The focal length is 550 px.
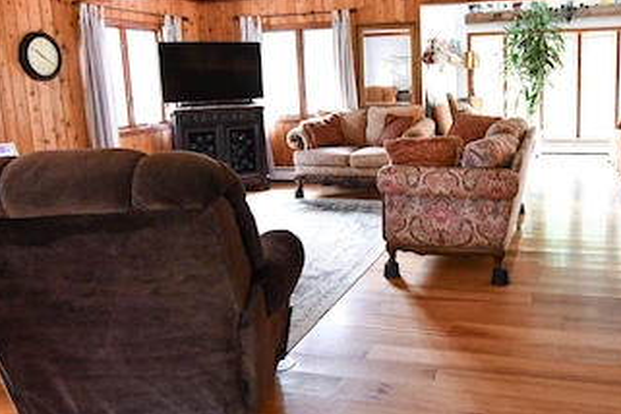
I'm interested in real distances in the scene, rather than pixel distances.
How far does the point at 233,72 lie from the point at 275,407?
518cm

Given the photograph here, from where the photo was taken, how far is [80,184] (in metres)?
1.79

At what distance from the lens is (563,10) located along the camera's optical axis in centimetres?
836

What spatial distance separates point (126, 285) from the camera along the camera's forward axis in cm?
200

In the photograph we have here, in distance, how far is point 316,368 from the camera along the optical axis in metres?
2.72

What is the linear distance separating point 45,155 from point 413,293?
2.31 meters

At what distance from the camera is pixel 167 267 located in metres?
1.94

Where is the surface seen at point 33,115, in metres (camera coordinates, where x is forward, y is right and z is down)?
(5.58, -2.54, -0.90)

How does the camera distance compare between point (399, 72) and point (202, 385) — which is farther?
point (399, 72)

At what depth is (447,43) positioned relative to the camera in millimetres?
8165

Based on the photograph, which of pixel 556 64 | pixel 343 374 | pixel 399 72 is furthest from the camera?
pixel 556 64

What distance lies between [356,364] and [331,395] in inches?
10.5

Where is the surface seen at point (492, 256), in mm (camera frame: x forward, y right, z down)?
(3625, 1255, 333)

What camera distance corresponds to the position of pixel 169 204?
69.4 inches

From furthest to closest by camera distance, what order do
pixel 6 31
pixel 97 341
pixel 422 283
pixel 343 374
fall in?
1. pixel 6 31
2. pixel 422 283
3. pixel 343 374
4. pixel 97 341

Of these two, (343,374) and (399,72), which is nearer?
(343,374)

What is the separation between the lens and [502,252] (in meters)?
3.48

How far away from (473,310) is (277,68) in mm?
5256

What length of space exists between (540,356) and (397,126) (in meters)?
3.97

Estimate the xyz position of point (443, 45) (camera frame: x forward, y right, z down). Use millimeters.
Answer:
(7806, 2016, -2425)

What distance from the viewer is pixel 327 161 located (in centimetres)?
613

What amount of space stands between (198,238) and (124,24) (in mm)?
5494

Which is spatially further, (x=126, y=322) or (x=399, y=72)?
(x=399, y=72)
